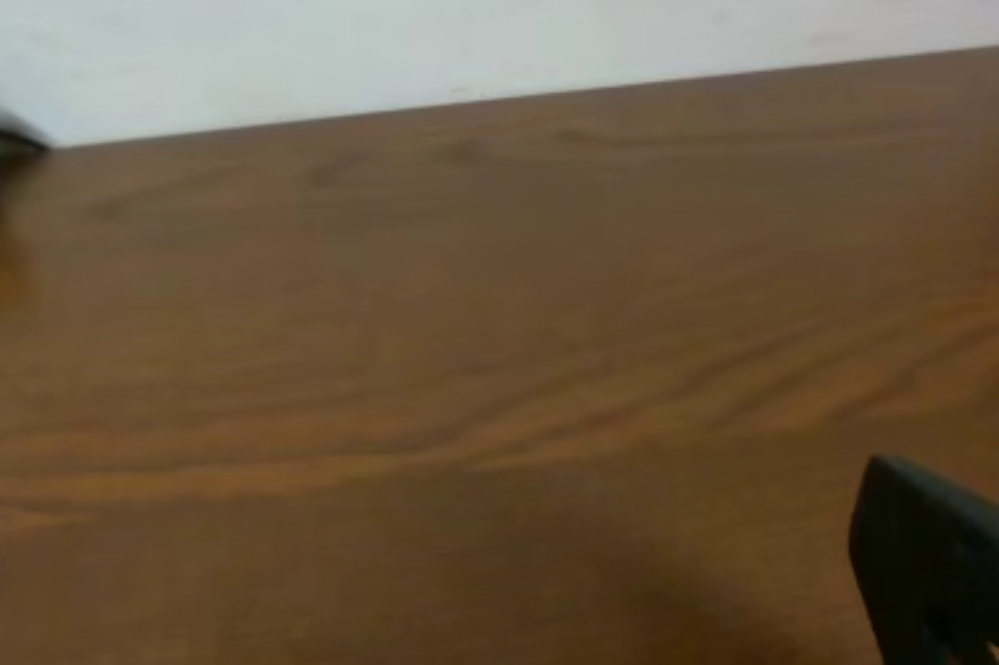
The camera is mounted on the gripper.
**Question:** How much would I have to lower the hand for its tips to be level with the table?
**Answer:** 16.2 centimetres.

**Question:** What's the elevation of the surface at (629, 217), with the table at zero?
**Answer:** 0.0 centimetres.

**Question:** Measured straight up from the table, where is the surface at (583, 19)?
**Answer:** 5.0 centimetres.

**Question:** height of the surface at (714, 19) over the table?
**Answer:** 4.1 centimetres.

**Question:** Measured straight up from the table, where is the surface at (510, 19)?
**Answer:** 5.5 centimetres.

